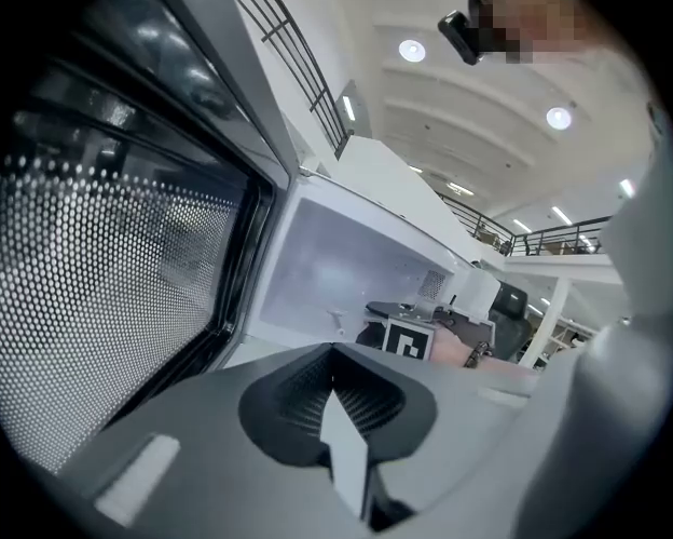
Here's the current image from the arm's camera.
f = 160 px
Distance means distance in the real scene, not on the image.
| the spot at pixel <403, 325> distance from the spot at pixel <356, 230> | 13 centimetres |
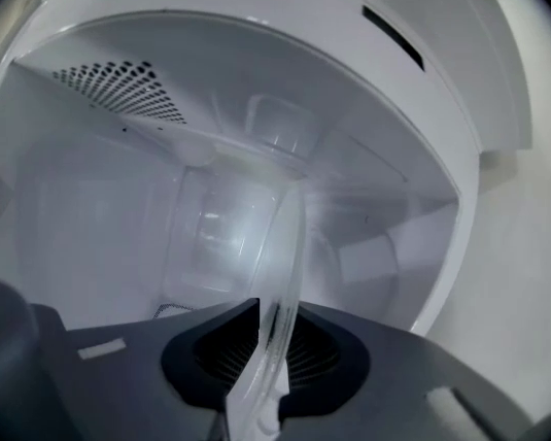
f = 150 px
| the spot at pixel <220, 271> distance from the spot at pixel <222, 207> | 12 centimetres |
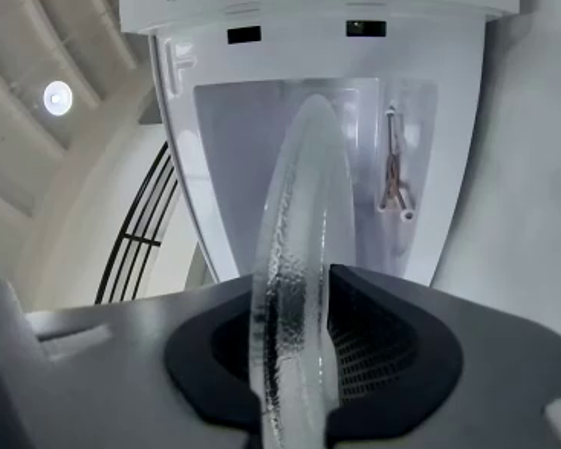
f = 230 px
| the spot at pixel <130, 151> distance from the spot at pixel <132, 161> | 18 centimetres |
